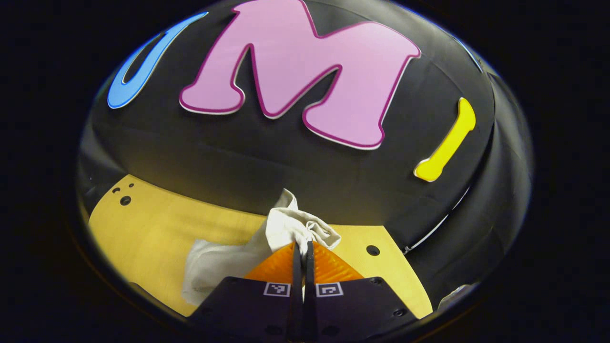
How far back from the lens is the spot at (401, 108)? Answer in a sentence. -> The spot at (401, 108) appears at a camera distance of 0.200 meters.
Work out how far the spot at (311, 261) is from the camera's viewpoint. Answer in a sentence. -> The spot at (311, 261) sits 0.094 meters from the camera.
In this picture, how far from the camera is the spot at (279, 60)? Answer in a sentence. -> The spot at (279, 60) is at a depth of 0.150 meters.
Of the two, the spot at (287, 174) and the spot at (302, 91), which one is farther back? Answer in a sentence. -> Measured from the camera, the farther of the spot at (287, 174) and the spot at (302, 91) is the spot at (287, 174).
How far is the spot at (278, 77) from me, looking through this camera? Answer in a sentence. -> The spot at (278, 77) appears at a camera distance of 0.168 meters.
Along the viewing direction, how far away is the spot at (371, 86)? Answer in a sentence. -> Relative to the camera, the spot at (371, 86) sits at a depth of 0.176 meters.
